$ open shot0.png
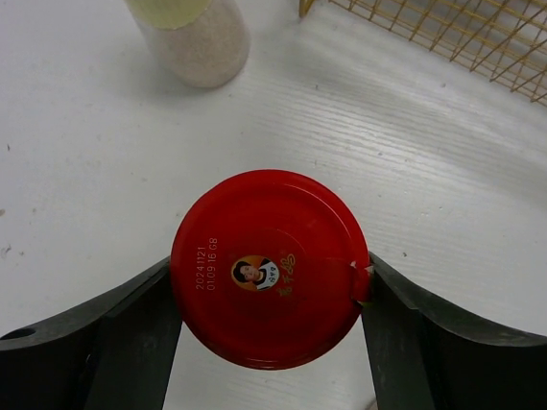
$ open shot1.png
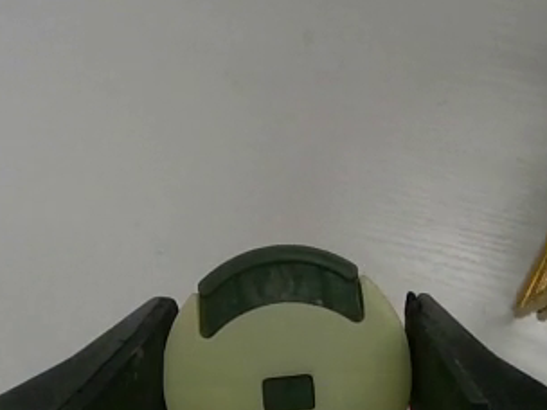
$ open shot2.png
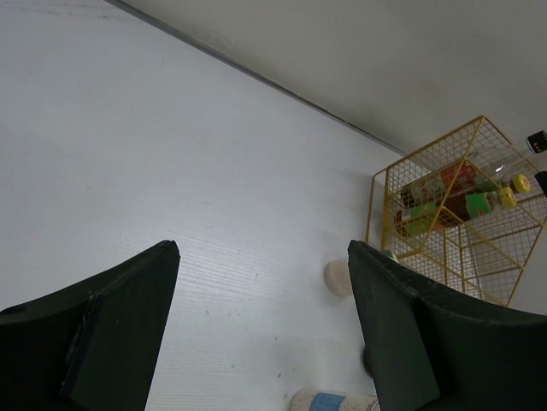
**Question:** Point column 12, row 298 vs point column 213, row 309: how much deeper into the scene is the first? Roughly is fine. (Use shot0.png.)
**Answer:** approximately 145 mm

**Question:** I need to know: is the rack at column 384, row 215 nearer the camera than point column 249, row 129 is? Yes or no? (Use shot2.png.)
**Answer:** no

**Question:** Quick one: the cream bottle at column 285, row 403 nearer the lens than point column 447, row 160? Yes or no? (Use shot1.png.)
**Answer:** yes

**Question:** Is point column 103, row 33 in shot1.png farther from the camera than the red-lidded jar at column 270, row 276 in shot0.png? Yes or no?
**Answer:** yes

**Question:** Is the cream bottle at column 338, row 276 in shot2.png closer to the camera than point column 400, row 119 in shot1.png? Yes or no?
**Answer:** no

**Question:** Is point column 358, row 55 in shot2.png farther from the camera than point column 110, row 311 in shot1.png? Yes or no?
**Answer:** yes

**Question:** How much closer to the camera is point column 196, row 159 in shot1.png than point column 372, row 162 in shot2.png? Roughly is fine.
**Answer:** 428 mm

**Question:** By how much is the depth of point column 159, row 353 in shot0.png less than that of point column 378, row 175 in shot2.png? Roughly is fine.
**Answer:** 609 mm

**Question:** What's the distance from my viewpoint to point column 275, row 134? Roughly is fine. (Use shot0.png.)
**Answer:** approximately 263 mm

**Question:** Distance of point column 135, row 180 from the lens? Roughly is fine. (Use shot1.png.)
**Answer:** approximately 306 mm

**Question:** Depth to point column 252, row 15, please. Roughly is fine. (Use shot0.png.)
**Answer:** approximately 267 mm

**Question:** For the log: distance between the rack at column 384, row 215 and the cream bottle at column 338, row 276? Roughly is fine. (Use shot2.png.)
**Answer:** approximately 203 mm

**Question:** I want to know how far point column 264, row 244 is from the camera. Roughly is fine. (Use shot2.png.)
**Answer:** approximately 500 mm

